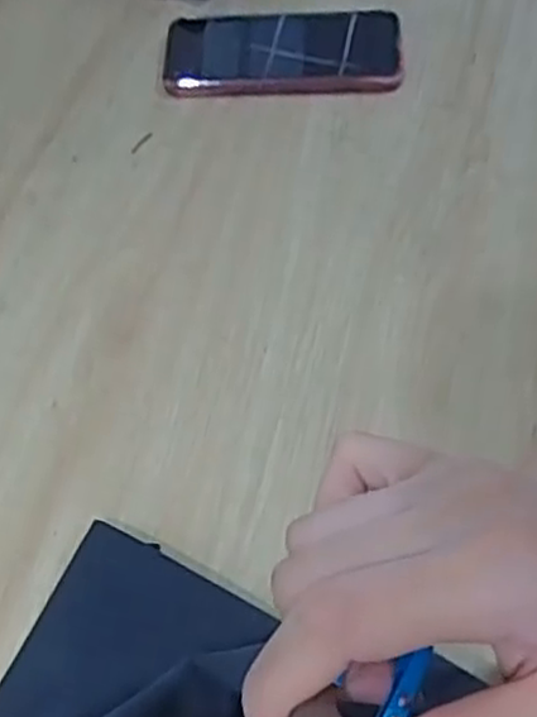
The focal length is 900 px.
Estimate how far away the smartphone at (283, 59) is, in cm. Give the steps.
Opposite edges: (163, 58), (402, 50)
Real size across the line of sight: about 16.8 cm
Size in the image = sqrt((402 - 163)^2 + (58 - 50)^2) = 239 px
Distance = focal length * real size / size in the image = 900 * 16.8 / 239 = 63.3 cm
